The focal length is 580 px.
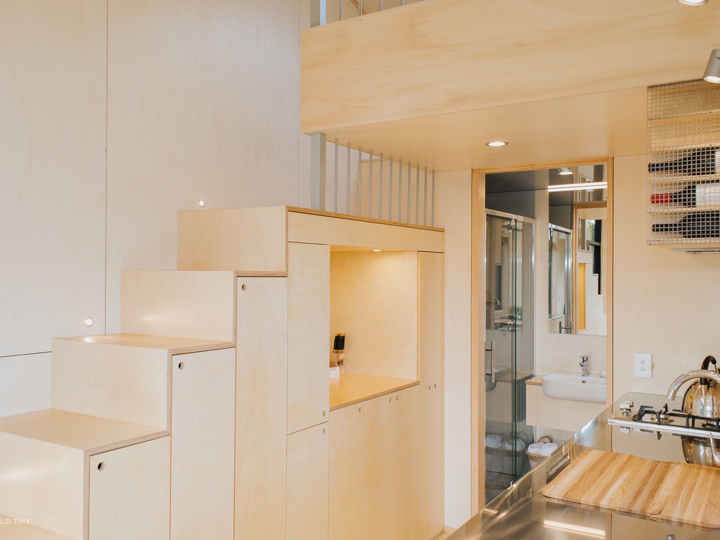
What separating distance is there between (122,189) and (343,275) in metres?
1.36

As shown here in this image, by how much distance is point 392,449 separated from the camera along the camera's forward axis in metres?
2.94

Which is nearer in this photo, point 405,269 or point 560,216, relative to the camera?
point 405,269

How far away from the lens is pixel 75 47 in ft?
6.96

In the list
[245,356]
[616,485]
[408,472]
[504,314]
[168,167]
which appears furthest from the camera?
[504,314]

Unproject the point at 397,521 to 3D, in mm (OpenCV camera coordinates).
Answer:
(195, 1294, 2981)

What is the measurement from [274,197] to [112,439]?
5.76 feet

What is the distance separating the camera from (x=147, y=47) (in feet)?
7.96

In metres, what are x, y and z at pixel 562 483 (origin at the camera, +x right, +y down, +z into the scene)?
(0.58, 0.62, 1.66)

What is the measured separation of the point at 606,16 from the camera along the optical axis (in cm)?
173

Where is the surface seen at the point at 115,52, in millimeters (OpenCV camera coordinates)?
(-954, -851, 2273)

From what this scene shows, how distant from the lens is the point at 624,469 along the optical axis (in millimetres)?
1764

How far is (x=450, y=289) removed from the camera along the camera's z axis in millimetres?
3466

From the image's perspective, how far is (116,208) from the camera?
2258 mm

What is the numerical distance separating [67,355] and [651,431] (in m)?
2.15

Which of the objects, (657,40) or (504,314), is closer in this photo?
(657,40)

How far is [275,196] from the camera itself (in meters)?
3.14

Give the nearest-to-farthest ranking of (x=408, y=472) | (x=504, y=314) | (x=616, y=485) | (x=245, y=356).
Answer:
(x=616, y=485) < (x=245, y=356) < (x=408, y=472) < (x=504, y=314)

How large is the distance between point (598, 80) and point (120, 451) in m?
1.77

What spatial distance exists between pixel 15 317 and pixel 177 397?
0.65m

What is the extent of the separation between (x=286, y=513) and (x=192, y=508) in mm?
495

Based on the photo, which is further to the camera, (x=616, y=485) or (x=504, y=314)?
(x=504, y=314)

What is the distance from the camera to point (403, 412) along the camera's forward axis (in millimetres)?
3021
